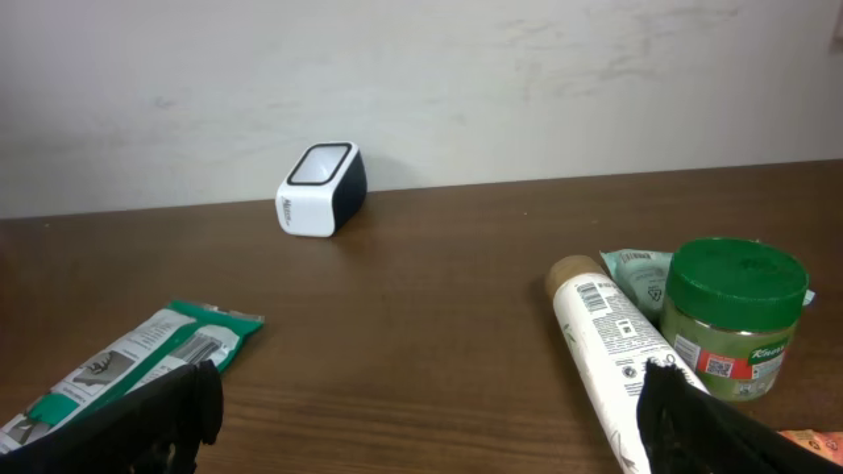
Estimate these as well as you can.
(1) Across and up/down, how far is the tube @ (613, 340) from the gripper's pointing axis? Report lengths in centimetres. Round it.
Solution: To line the gripper up with the tube @ (613, 340) in its own frame, it should move 12 centimetres to the right and 9 centimetres down.
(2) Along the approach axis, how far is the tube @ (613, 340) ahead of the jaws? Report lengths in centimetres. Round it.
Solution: The tube @ (613, 340): 14 centimetres.
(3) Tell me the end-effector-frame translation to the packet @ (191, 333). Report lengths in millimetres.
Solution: The fingertips will meet the packet @ (191, 333) after a gripper-frame move of 212 millimetres to the left, 176 millimetres down and 248 millimetres forward.
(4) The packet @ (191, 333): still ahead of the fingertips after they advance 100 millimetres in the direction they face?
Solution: yes
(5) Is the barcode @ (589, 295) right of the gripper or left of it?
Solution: Right.
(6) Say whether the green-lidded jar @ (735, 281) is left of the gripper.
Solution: no
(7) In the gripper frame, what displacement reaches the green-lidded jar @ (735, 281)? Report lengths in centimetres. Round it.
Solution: You'd move 18 centimetres to the right, 5 centimetres down and 14 centimetres forward.
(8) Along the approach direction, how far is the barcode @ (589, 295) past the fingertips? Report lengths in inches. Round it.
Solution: Close to 7 inches.
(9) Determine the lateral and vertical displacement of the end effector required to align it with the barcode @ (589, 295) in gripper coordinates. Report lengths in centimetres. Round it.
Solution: The sideways and vertical offset from the gripper's axis to the barcode @ (589, 295) is 12 centimetres to the right and 9 centimetres down.
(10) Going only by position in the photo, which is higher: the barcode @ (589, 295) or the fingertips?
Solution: The barcode @ (589, 295) is higher in the photo.
